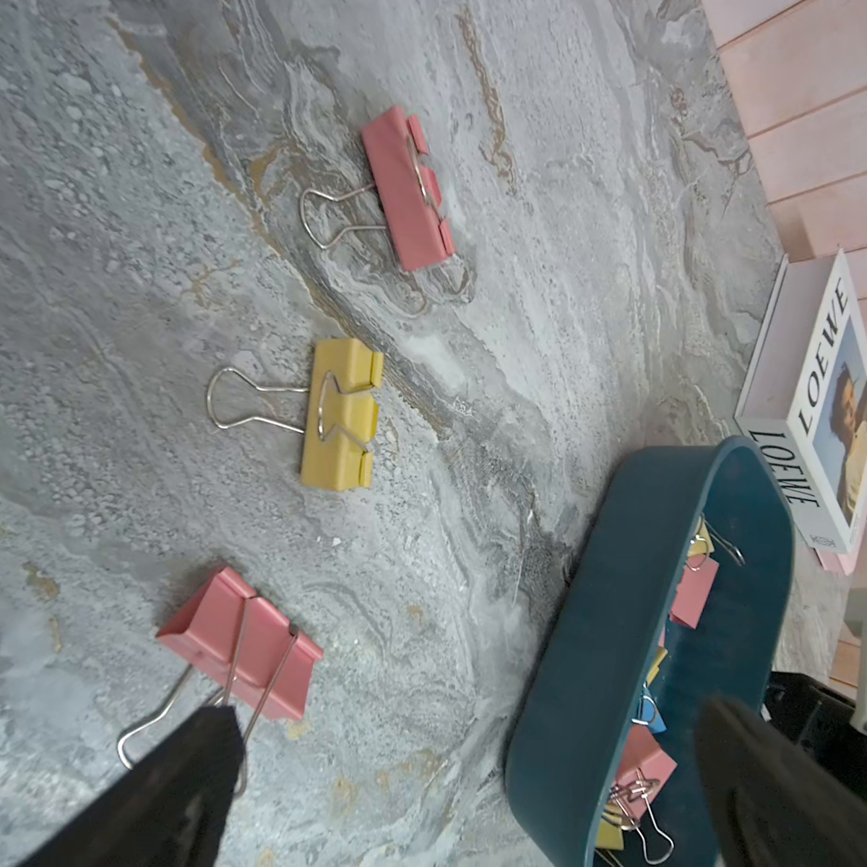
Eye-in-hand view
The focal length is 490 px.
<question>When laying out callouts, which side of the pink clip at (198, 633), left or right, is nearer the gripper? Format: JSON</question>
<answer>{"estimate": "right"}</answer>
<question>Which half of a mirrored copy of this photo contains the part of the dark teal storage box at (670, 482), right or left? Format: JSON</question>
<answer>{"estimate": "left"}</answer>
